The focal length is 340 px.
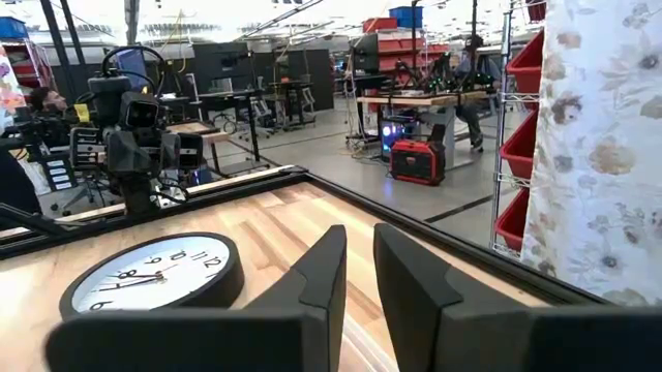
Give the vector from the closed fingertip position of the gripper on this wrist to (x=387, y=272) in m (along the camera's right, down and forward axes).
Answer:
(0.004, 0.004, -0.020)

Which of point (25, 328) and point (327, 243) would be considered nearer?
point (327, 243)

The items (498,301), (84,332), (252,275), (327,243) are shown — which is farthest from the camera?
(252,275)

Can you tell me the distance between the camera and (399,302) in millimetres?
79

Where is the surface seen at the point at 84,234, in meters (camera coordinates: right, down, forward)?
(-0.432, 0.082, 0.578)

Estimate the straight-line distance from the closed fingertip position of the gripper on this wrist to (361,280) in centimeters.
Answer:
28.1

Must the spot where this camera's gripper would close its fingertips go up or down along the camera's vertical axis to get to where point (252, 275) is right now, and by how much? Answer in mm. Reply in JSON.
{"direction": "down", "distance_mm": 92}

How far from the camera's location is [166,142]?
539 millimetres

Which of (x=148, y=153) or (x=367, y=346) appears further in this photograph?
(x=148, y=153)

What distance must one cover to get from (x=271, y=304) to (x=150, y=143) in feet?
1.813

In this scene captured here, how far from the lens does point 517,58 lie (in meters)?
1.094

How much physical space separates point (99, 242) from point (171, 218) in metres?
0.116

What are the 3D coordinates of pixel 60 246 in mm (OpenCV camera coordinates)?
(-457, 100, 558)

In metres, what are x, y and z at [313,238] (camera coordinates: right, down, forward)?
(-0.026, 0.075, 0.495)

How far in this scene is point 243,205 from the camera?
643mm

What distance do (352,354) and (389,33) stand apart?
3.460 meters

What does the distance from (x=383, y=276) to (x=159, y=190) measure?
0.648m

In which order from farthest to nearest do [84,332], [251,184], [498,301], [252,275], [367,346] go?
[251,184], [252,275], [367,346], [498,301], [84,332]

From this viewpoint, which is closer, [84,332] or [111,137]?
[84,332]

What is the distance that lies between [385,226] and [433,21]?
4107 mm

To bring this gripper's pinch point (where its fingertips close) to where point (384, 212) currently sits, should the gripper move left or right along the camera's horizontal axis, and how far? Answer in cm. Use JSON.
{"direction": "right", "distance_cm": 7.3}

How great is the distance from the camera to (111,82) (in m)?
0.513

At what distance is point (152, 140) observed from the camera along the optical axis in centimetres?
53.2

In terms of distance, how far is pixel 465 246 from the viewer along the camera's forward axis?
403 mm

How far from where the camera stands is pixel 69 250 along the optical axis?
0.542m

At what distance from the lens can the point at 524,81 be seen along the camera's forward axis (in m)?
1.073
